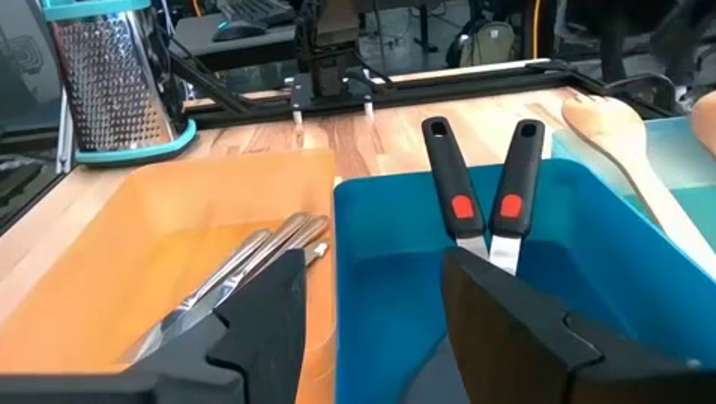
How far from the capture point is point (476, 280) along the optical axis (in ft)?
0.293

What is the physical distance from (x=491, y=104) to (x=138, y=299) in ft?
1.758

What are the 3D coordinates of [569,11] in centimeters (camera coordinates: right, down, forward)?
(105.7, -95.6, 246.1)

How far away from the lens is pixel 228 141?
68.0 cm

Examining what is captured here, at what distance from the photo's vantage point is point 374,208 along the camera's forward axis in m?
0.386

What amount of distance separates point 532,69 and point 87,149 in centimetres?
68.5

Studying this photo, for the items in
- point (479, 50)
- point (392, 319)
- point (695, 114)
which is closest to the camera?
point (392, 319)

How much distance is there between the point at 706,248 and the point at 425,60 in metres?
2.915

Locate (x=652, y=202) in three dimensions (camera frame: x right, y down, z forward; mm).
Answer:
(197, 0, 337)

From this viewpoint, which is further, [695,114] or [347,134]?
[347,134]

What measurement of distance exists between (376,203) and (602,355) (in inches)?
12.64

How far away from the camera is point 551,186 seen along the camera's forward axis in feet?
1.320

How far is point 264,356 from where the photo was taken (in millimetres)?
67

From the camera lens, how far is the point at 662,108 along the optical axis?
622mm

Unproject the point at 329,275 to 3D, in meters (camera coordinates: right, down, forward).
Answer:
(-0.022, 0.056, 0.379)

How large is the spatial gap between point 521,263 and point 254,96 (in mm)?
579

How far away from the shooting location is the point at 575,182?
37.5 centimetres

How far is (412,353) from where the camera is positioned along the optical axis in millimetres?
308

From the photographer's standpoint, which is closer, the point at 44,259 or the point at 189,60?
the point at 44,259

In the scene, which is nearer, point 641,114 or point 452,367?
point 452,367

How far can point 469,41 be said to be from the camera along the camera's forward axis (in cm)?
278.4

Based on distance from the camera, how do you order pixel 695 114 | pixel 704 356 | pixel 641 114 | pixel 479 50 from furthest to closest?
pixel 479 50 > pixel 641 114 > pixel 695 114 > pixel 704 356

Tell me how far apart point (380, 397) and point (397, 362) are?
1.06 inches
